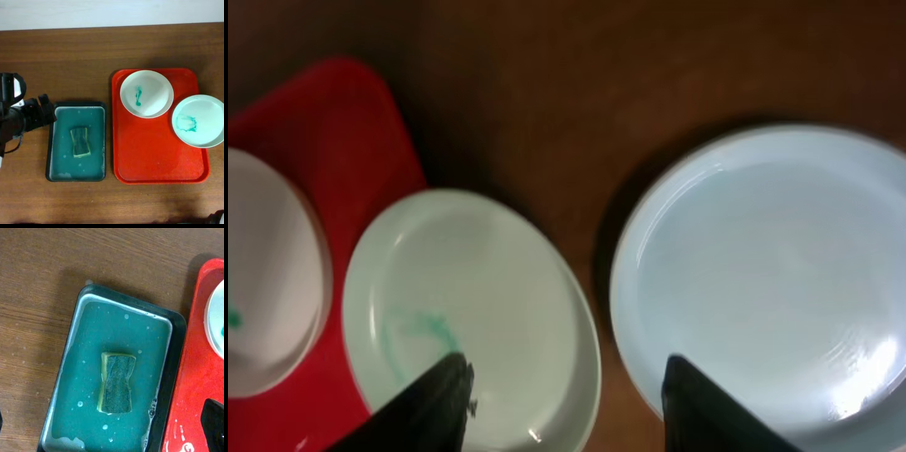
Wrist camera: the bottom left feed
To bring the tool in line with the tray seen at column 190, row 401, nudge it right.
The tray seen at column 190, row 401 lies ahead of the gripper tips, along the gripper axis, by 22.1 centimetres.
